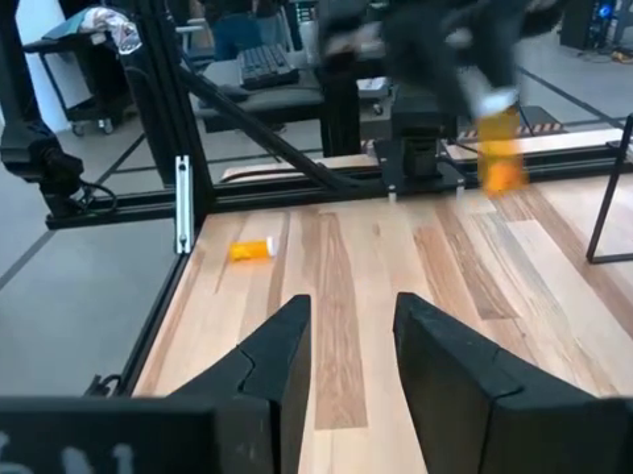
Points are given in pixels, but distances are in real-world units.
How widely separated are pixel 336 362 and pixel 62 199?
557mm

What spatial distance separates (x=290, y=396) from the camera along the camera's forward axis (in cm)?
6.8

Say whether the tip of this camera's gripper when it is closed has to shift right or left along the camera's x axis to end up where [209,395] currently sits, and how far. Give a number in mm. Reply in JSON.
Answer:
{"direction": "left", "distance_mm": 25}

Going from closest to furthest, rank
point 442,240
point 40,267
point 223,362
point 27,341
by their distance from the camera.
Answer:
point 223,362 < point 442,240 < point 27,341 < point 40,267

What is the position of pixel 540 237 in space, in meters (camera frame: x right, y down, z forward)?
(0.296, 0.001, 0.565)

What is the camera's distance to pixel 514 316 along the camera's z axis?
0.456 meters

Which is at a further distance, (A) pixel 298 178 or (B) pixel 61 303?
(B) pixel 61 303

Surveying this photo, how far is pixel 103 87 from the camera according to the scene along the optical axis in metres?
3.667

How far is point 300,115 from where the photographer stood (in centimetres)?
112.8

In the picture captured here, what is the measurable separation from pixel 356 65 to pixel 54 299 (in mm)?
2099

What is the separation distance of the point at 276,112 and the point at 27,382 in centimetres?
134.4

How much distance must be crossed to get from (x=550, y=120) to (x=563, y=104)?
0.410 m

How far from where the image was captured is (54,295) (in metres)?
1.963

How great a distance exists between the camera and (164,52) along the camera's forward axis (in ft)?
1.905

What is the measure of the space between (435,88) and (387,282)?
0.944 feet

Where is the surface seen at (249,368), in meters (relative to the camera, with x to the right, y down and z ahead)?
(-0.010, 0.020, 0.066)

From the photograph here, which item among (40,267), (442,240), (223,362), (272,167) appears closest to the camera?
(223,362)

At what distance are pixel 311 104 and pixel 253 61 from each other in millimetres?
318

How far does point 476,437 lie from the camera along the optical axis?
63 millimetres

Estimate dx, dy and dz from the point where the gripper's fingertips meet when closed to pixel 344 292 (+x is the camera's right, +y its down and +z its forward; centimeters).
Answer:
(2.4, 4.9, 40.8)

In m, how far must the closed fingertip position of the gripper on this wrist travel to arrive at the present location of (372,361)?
0.338

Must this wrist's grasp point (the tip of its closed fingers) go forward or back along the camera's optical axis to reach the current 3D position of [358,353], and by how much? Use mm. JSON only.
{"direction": "forward", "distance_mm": 330}

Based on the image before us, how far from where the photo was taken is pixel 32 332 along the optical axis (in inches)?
69.59

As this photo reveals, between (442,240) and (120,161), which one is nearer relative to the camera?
(442,240)

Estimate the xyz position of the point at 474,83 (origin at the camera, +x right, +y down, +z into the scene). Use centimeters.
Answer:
(10.2, -9.9, 27.6)

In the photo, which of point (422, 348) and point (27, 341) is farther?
point (27, 341)

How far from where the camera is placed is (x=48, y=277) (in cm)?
210.7
